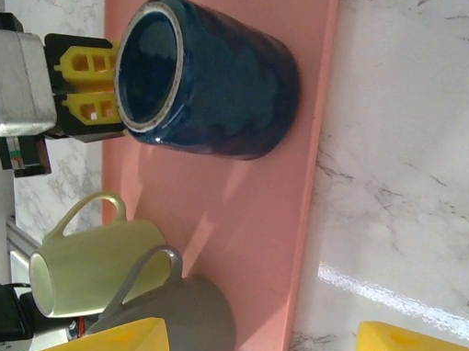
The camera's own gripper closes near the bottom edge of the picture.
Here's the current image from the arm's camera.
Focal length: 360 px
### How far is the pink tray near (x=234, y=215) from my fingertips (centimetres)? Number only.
20.1

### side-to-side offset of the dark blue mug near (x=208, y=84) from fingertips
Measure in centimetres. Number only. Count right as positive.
-2.9

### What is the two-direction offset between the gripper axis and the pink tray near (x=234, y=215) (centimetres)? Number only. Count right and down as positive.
-2.3, 6.3

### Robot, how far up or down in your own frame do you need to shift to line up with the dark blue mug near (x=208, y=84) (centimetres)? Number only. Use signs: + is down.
-4.7

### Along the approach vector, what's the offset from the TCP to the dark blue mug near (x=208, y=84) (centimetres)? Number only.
12.7

